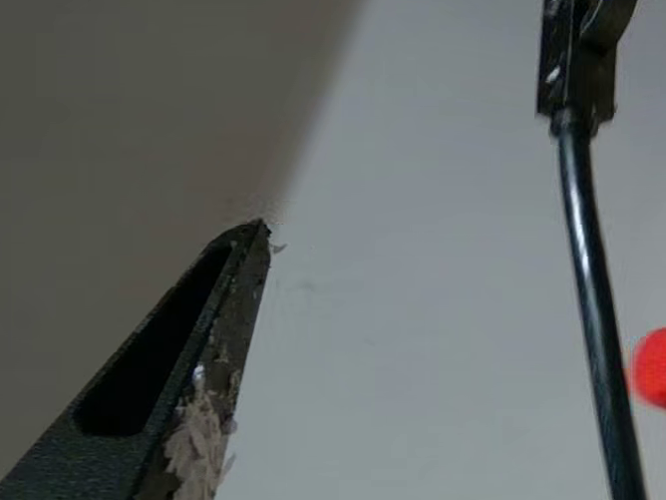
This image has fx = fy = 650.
Which object, the surface at (x=250, y=61) or the surface at (x=43, y=396), has more distance to the camera?
The surface at (x=250, y=61)
Tell me the distance from the viewpoint to the surface at (x=56, y=189). Report lengths in centimetres.
37.9 centimetres
Depth estimate for the surface at (x=519, y=450), please. Report lengths in centimetres.
38.7 centimetres
quick q: the surface at (x=492, y=34) under 30 centimetres from the cam?
No
Q: distance between the surface at (x=492, y=34) and the surface at (x=656, y=183) (centimetres)?
16.4 centimetres
How far off is the surface at (x=656, y=183) from whoever took this picture (centimetres)?
45.5 centimetres
